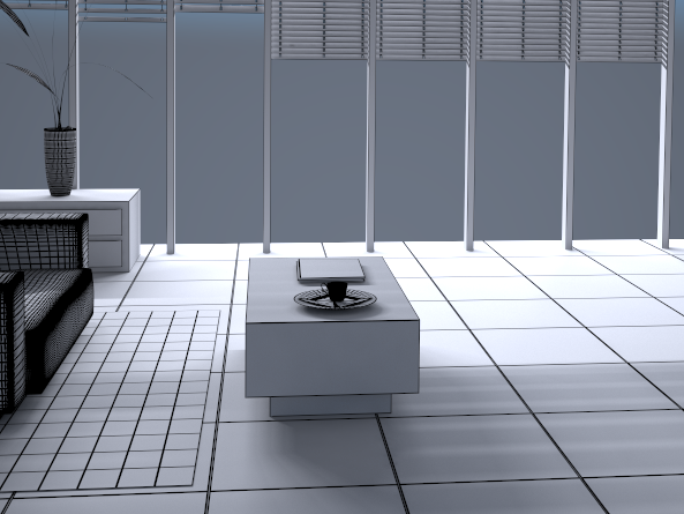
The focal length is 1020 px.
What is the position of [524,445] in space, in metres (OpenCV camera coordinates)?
(0.65, 0.66, 3.72)

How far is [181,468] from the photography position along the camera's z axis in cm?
352

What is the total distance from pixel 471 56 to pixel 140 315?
3008 millimetres

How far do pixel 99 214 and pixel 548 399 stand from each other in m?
3.32

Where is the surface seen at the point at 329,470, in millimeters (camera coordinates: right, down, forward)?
(-40, 698, 3511)

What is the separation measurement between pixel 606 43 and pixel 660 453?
4216mm

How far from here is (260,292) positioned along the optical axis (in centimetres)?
429

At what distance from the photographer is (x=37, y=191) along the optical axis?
22.4 feet

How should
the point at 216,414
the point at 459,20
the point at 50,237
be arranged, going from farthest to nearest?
the point at 459,20, the point at 50,237, the point at 216,414

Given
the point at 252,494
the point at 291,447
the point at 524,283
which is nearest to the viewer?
the point at 252,494

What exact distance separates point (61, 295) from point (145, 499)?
152 cm

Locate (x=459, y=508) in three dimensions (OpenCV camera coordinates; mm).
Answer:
(361, 757, 3231)

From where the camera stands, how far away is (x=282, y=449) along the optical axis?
369 centimetres

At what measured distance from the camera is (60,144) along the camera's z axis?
649cm

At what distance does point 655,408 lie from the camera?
161 inches

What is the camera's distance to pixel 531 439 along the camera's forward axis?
378 cm

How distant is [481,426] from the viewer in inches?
154

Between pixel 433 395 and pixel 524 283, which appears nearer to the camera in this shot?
pixel 433 395

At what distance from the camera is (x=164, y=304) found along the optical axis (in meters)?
5.71

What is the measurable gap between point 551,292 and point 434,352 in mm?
1444

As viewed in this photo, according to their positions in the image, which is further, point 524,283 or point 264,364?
point 524,283

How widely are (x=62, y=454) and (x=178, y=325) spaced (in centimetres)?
167

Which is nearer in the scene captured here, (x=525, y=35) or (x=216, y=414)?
(x=216, y=414)
